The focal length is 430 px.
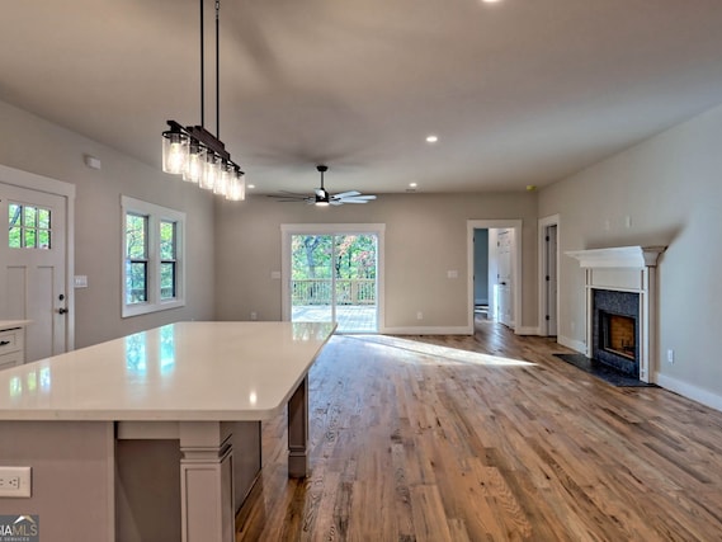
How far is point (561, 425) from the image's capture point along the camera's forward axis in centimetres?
329

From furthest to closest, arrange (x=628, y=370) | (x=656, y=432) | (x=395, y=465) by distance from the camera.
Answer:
(x=628, y=370) → (x=656, y=432) → (x=395, y=465)

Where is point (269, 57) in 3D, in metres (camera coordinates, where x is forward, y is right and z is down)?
(2.75, -0.58, -1.36)

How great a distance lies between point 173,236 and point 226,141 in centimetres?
264

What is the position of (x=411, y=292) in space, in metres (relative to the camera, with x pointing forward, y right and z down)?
(7.83, 0.92, 0.39)

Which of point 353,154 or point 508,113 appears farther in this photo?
point 353,154

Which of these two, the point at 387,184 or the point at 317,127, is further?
the point at 387,184

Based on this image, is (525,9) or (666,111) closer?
(525,9)

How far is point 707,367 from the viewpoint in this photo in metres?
3.73

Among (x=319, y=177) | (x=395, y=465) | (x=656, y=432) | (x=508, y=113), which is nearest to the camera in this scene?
(x=395, y=465)

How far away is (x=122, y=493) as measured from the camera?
130 cm

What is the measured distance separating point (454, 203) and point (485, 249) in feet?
18.1

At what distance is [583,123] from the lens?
400cm

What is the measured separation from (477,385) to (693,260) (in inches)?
89.5

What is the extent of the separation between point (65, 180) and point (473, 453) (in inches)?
172

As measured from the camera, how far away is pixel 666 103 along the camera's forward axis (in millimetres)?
3508

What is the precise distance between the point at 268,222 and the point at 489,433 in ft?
19.3

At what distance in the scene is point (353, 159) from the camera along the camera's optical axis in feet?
17.5

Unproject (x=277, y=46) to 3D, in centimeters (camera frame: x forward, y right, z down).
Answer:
(262, -51, -136)

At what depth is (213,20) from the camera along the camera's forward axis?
7.71ft

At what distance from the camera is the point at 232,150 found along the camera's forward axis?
4.91 meters

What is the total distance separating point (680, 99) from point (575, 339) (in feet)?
12.3

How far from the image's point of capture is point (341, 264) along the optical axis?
803 centimetres
